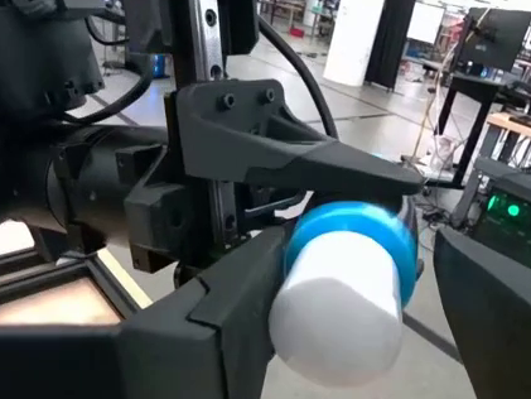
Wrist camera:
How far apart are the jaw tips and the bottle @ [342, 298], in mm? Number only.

30

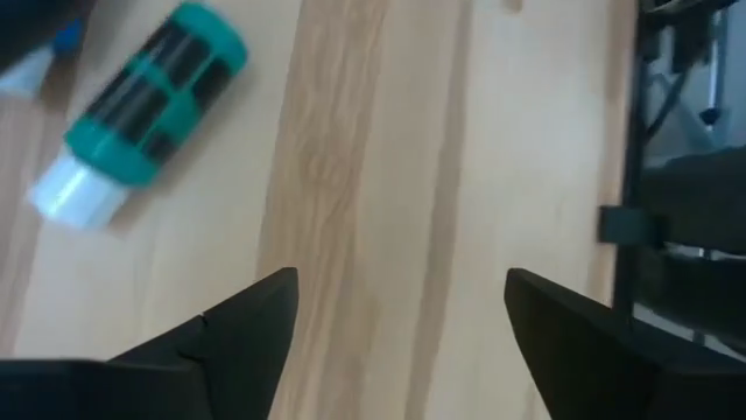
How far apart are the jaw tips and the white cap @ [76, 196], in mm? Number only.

127

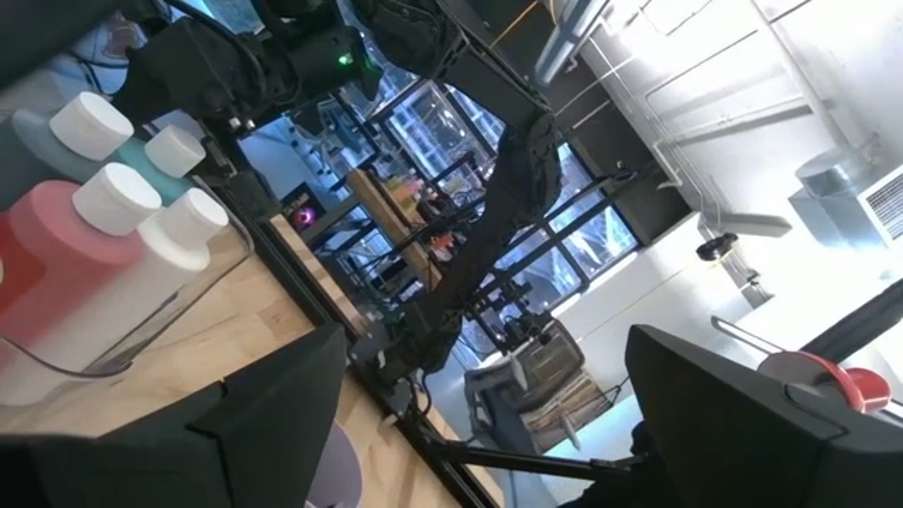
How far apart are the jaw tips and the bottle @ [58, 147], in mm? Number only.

245

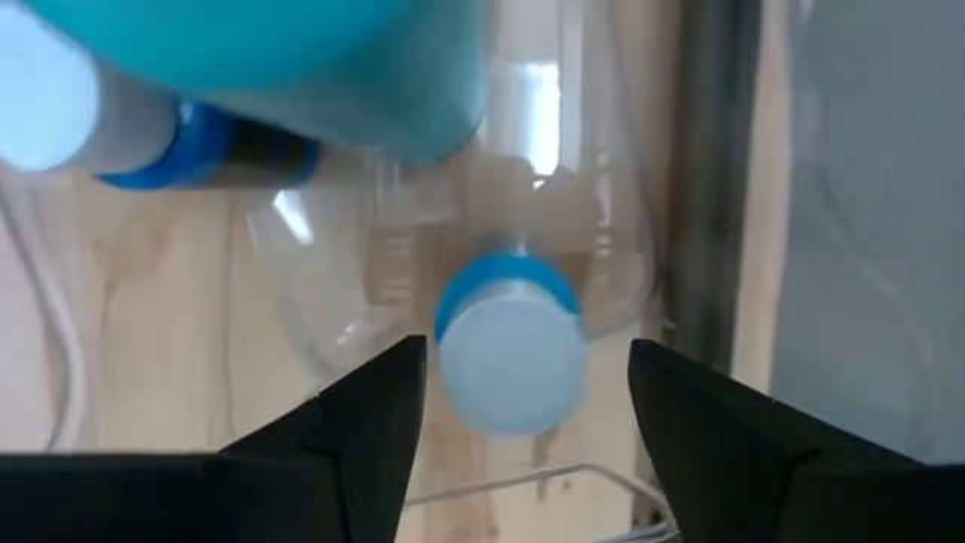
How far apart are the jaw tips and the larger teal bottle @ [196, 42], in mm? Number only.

84

